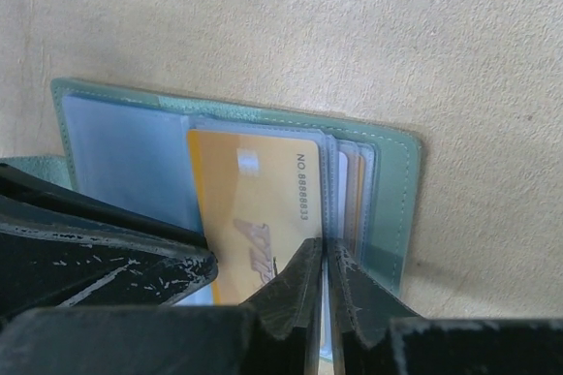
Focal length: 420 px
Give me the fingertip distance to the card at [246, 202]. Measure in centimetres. 3.7 centimeters.
